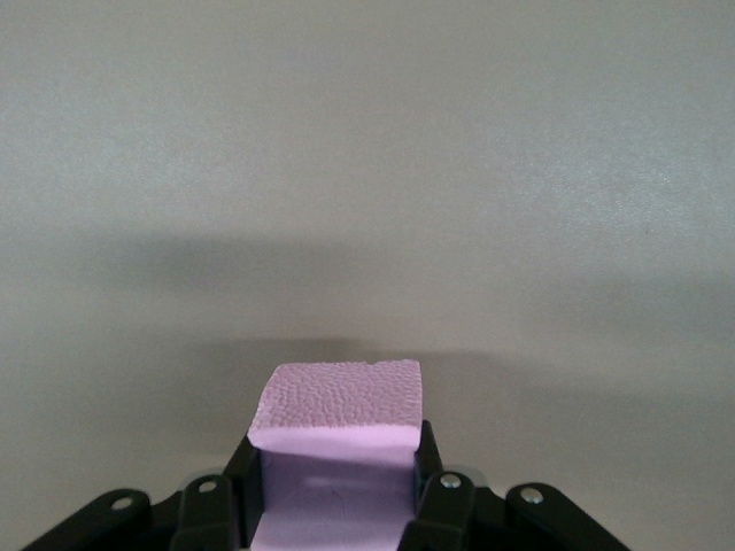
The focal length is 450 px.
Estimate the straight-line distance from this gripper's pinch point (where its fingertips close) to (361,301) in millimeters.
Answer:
95

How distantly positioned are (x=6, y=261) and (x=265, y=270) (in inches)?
6.25

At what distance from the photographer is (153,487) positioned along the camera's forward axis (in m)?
0.273

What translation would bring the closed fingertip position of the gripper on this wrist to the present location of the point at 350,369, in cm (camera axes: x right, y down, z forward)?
(0.3, -2.4, 0.9)

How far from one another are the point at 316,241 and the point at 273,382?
102mm

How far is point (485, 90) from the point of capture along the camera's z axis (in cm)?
22.6

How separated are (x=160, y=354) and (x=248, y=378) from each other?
5.5 centimetres

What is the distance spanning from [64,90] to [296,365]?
210 millimetres

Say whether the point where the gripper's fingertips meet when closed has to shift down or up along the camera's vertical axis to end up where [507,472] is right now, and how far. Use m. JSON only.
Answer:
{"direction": "down", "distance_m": 0.052}

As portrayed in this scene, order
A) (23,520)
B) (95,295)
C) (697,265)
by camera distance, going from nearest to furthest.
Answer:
(697,265)
(95,295)
(23,520)

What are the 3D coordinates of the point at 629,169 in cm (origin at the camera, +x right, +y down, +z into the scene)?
(13.3, -5.5, 22.5)

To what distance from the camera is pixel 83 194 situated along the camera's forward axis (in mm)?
252

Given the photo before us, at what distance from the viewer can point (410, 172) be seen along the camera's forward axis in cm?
23.5

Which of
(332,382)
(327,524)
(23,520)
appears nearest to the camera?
(327,524)

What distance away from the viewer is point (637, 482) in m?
0.246

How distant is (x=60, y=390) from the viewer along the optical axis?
270 millimetres

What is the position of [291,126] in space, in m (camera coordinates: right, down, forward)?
(-0.042, -0.080, 0.237)

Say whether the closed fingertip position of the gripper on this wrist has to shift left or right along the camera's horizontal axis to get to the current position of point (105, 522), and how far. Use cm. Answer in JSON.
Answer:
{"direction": "left", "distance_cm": 4.8}

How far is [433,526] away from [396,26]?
0.224m

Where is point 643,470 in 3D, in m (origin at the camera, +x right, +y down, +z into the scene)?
(0.152, 0.107, 0.245)

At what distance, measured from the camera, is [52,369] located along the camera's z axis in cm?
26.8

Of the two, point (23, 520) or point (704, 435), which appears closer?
point (704, 435)

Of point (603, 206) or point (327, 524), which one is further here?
point (603, 206)

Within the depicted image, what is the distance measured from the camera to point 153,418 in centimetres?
26.7

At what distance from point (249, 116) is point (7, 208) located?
0.156 meters

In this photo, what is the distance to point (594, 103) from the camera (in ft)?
0.730

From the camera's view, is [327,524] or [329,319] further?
[329,319]
